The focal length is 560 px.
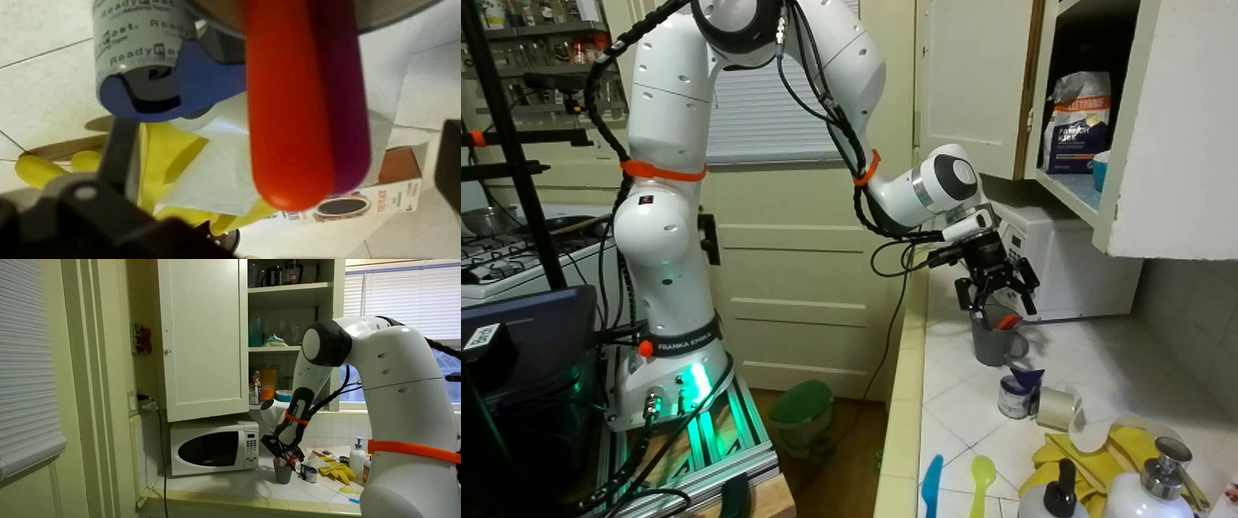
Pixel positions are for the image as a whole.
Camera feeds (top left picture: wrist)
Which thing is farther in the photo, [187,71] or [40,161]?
[40,161]

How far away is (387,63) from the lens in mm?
370

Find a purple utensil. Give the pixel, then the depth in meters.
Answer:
[354, 139], 0.156 meters

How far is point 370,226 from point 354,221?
0.03 metres

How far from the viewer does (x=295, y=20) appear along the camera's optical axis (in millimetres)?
148

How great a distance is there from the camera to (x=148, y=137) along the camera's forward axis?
0.34m

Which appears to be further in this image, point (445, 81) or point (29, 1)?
point (445, 81)

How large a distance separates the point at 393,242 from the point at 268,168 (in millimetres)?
464

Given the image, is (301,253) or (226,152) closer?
(226,152)

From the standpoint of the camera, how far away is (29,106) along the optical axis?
330mm

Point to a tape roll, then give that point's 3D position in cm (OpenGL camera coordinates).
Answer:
(143, 24), at (-3.8, 4.6, -24.0)

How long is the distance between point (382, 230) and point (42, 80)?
0.40 meters

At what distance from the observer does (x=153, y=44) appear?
237 mm

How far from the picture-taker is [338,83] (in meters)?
0.15

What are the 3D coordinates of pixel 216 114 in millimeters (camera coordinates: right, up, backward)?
(-7, 8, -281)

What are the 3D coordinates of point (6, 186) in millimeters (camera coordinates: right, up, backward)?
(-167, -43, -408)

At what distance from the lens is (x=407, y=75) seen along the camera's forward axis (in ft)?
1.28

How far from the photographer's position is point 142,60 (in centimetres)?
23.5

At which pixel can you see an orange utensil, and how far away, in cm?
(290,107), 14.8 cm

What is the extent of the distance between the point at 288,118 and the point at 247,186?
0.17 metres
